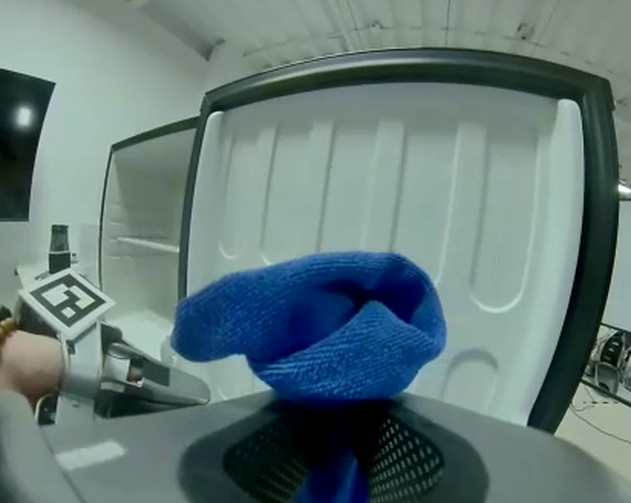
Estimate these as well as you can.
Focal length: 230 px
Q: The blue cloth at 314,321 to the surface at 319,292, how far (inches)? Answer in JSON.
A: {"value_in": 0.4}
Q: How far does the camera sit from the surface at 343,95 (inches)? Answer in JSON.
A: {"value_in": 7.3}
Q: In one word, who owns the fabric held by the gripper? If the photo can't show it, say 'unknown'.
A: Unknown
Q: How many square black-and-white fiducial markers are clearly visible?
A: There is one fiducial marker visible.
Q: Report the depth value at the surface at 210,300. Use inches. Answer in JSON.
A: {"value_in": 2.7}
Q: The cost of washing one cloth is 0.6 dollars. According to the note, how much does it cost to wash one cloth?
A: It costs 0.6 dollars to wash one cloth.
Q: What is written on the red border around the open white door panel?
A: The border is black, not red.
